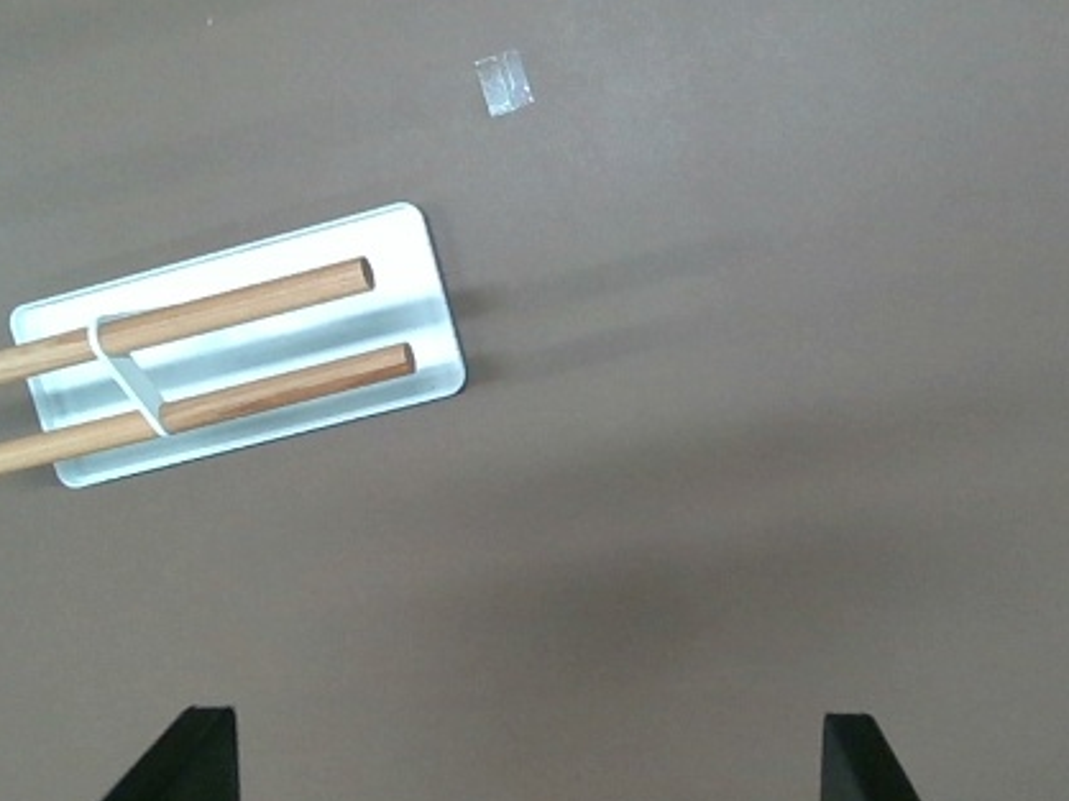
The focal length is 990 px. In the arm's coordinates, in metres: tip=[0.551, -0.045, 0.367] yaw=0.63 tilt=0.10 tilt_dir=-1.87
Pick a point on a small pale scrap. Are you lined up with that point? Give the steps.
Small pale scrap: pixel (505, 88)
Going straight down, the gripper lands at: (631, 372)
Offset right in the picture ≈ -0.064 m
Offset up in the picture ≈ 0.150 m
Picture right, in the arm's axes = (cos(yaw), sin(yaw)) = (cos(0.63), sin(0.63)) = (0.808, 0.589)
Picture up, in the arm's axes = (-sin(yaw), cos(yaw)) = (-0.589, 0.808)
Move = offset right * picture right + offset up * picture up = -0.064 * (0.808, 0.589) + 0.150 * (-0.589, 0.808) = (-0.140, 0.084) m
Goal = tip + move = (0.551, -0.045) + (-0.140, 0.084) = (0.411, 0.039) m
Distance to move = sqrt((-0.140)^2 + 0.084^2) = 0.163 m
Lined up (within 0.02 m)? 0.163 >= 0.02, so no
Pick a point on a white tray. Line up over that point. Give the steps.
White tray: pixel (402, 308)
Going straight down, the gripper lands at: (631, 372)
Offset right in the picture ≈ -0.121 m
Offset up in the picture ≈ 0.036 m
Picture right, in the arm's axes = (cos(yaw), sin(yaw)) = (cos(0.63), sin(0.63)) = (0.808, 0.589)
Picture up, in the arm's axes = (-sin(yaw), cos(yaw)) = (-0.589, 0.808)
Move = offset right * picture right + offset up * picture up = -0.121 * (0.808, 0.589) + 0.036 * (-0.589, 0.808) = (-0.119, -0.042) m
Goal = tip + move = (0.551, -0.045) + (-0.119, -0.042) = (0.432, -0.087) m
Distance to move = sqrt((-0.119)^2 + (-0.042)^2) = 0.126 m
Lined up already (within 0.02 m)? 0.126 >= 0.02, so no
